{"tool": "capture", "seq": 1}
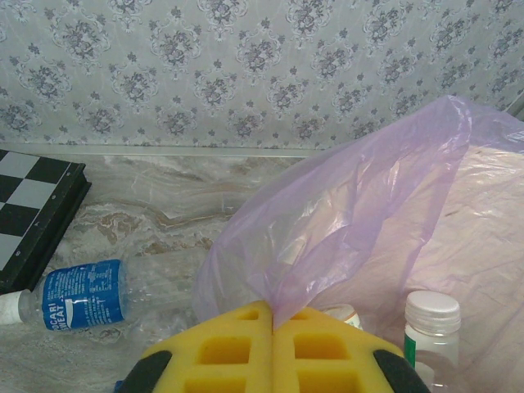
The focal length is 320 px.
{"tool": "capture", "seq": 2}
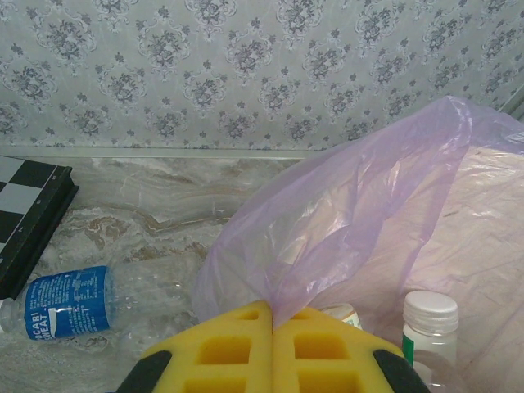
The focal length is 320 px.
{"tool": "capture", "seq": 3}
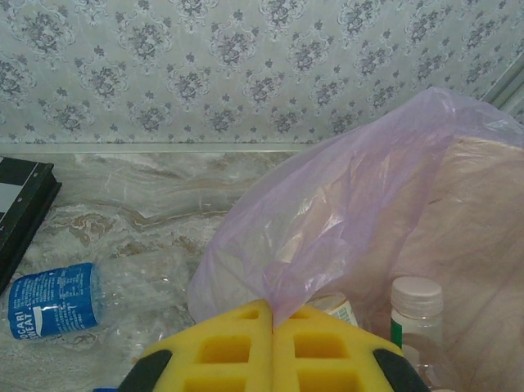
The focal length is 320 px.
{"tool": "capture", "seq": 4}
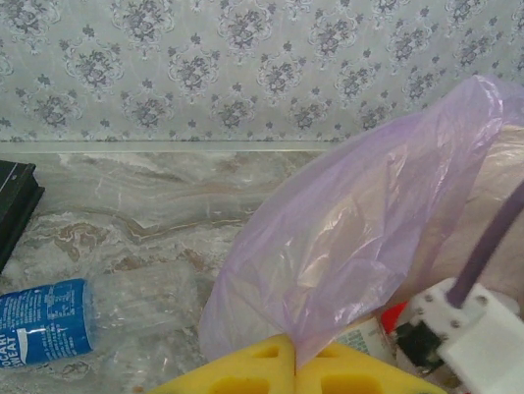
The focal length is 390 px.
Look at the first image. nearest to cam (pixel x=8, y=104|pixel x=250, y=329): pixel x=250, y=329
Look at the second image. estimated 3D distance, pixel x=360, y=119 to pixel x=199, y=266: 39.2 cm
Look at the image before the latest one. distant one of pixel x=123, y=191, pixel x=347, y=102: pixel x=347, y=102
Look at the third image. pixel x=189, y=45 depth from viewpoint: 43.5 cm
